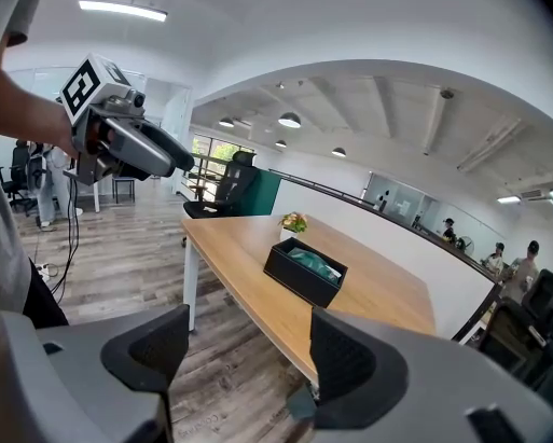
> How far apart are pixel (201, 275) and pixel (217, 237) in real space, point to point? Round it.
1.0 m
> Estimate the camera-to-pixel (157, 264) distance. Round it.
1.3 m
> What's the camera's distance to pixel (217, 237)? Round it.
0.6 m
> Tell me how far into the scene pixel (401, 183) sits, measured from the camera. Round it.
5.0 m
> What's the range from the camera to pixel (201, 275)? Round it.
1.4 m
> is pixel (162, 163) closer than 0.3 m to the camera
yes
